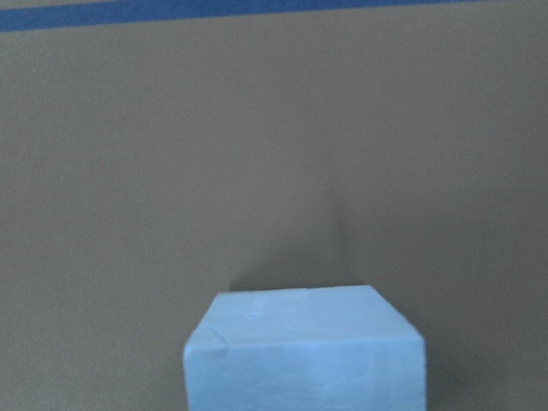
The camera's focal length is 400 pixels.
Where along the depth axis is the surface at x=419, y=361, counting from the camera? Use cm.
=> Close to 10.1cm.
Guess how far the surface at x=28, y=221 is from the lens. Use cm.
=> The surface at x=28, y=221 sits about 17.5cm away.
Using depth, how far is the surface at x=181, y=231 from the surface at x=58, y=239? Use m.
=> It's about 0.055m.
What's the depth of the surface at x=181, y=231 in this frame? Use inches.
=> 6.7in from the camera.
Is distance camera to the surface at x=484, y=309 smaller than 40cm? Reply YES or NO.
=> YES
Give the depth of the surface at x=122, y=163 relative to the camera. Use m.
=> Estimated at 0.173m.
